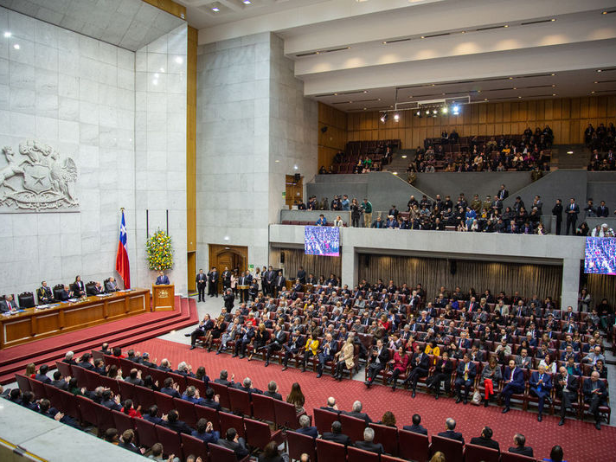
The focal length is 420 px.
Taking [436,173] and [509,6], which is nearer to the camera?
[509,6]

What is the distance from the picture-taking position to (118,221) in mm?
16640

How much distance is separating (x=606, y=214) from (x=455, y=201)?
250 inches

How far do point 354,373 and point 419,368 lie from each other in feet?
6.23

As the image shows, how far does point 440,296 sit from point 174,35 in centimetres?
1447

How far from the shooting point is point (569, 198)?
16.9 m

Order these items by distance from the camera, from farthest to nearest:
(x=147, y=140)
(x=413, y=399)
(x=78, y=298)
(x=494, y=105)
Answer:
(x=494, y=105), (x=147, y=140), (x=78, y=298), (x=413, y=399)

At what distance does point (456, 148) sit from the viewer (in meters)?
23.8

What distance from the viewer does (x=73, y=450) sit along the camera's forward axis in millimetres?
2715

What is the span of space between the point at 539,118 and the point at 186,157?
1974cm

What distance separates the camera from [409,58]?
725 inches

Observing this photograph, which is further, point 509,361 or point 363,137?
point 363,137

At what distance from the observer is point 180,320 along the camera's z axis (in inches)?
583

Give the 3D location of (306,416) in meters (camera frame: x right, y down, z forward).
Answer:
(-0.02, 2.70, 6.18)

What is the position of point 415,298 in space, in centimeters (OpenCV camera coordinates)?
(383, 238, 1499)

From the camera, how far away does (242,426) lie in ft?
21.5

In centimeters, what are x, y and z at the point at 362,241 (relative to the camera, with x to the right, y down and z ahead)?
(220, 44, 1721)

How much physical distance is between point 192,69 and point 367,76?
8.31 m

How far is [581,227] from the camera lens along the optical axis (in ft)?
47.3

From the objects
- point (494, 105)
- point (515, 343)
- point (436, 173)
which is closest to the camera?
point (515, 343)

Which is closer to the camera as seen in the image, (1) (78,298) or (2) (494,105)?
(1) (78,298)

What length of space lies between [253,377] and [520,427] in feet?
19.3

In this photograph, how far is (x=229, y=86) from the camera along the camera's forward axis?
19.5 meters
